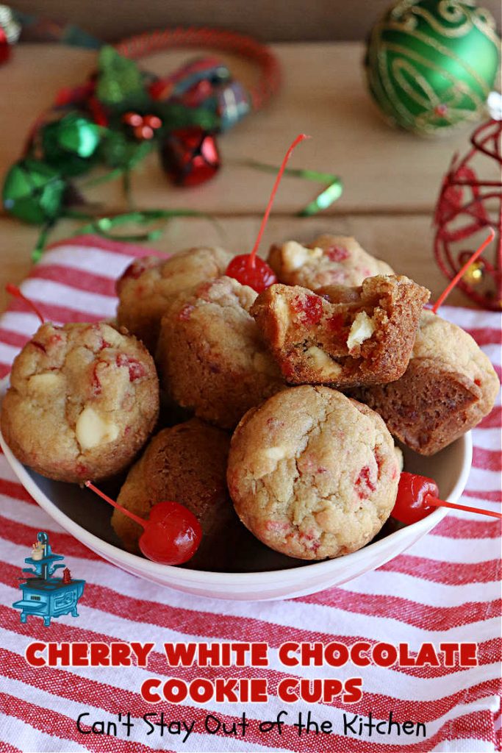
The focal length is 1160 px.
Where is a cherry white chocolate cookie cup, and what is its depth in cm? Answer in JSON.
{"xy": [313, 472], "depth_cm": 40.1}
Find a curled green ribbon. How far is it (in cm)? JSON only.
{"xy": [309, 176], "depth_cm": 66.5}
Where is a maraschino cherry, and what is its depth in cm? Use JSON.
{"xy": [251, 261], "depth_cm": 45.5}
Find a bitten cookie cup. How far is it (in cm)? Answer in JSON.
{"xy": [342, 330], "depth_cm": 41.3}
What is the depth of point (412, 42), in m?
0.616
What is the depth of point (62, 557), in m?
0.455
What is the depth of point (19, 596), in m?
0.450
